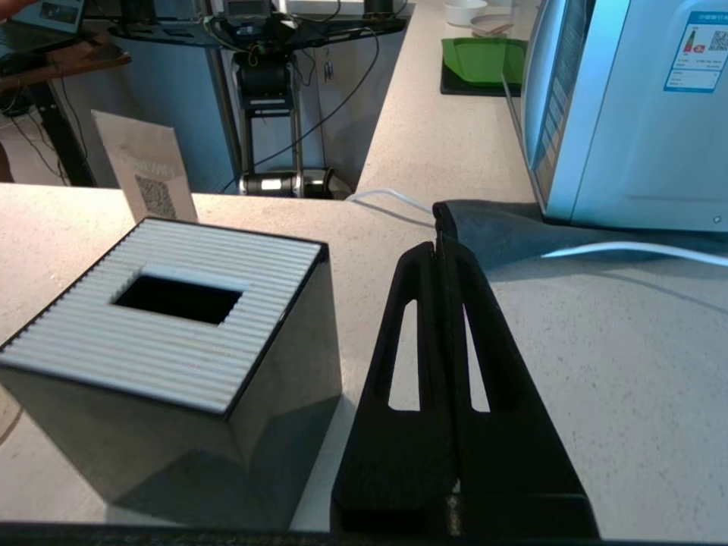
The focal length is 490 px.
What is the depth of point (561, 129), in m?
0.48
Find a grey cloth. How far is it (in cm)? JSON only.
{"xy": [503, 232], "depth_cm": 49.7}
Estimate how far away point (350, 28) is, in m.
1.27
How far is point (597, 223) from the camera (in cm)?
53.0
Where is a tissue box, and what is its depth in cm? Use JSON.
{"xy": [170, 370], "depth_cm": 22.8}
